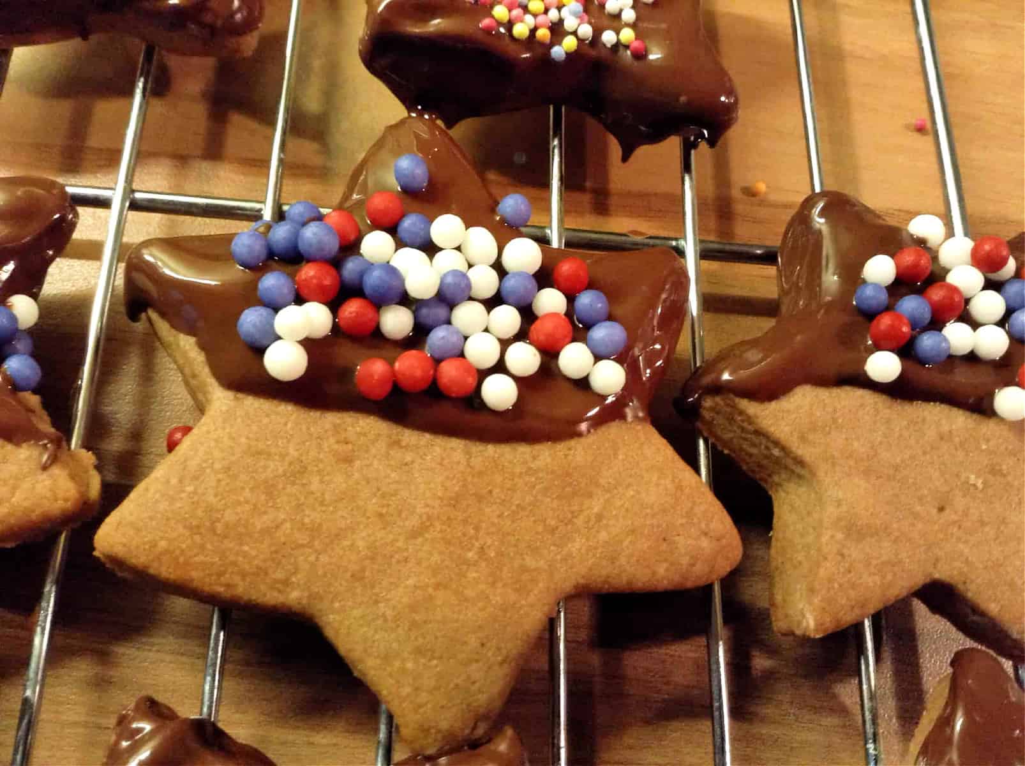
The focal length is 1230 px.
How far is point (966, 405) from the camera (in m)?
0.123
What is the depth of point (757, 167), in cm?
15.2
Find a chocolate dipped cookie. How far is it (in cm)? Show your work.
Position in the image: (418, 429)
Edges: (131, 312), (736, 558)
Size in the image = sqrt((736 - 131)^2 + (558 - 312)^2) = 653 px
Physical size: about 6.0 cm
Depth = focal length * physical size / size in the image = 1230 * 6.0 / 653 = 11.3 cm
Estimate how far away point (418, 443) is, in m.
0.113
